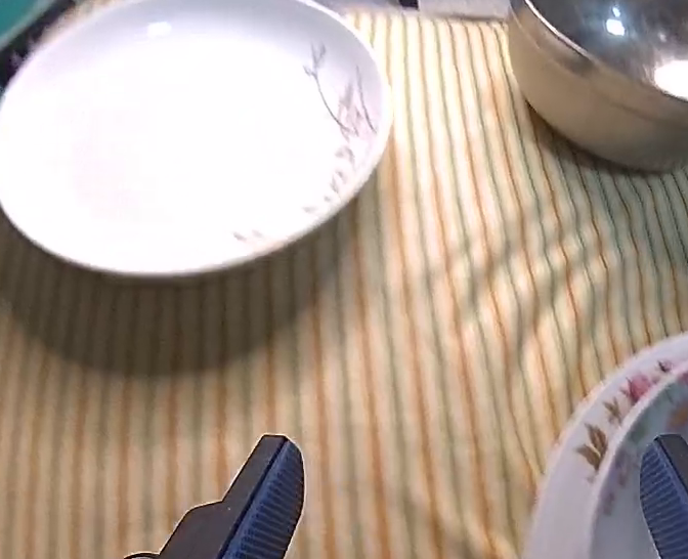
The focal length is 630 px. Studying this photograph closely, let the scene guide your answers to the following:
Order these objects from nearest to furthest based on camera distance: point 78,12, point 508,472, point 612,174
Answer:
point 508,472, point 612,174, point 78,12

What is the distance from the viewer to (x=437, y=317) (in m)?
0.240

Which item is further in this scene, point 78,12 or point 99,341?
point 78,12

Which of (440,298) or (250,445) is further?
(440,298)

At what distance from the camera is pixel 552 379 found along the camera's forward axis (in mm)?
229

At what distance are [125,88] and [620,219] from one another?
9.68 inches

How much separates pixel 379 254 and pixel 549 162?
102 mm

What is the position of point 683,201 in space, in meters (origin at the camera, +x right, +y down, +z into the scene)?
(0.168, -0.040, 0.280)

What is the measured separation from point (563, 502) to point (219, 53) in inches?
10.16

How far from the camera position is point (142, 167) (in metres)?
0.271

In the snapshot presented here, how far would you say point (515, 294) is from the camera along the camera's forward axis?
0.247 m

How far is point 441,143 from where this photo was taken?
0.949 feet

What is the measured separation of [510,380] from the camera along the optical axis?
228mm

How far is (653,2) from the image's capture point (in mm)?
294

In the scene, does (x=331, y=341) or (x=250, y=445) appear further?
(x=331, y=341)

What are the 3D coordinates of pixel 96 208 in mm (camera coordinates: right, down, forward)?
(-107, -30, 254)

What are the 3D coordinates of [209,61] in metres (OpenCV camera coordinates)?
(-0.072, -0.108, 0.302)

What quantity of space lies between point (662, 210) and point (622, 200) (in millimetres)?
22

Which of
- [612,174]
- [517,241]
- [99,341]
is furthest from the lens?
[612,174]

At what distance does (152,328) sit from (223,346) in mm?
29

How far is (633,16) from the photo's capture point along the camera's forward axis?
29.7 cm

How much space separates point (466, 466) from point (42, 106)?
0.786 ft

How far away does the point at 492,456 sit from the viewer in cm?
21.2
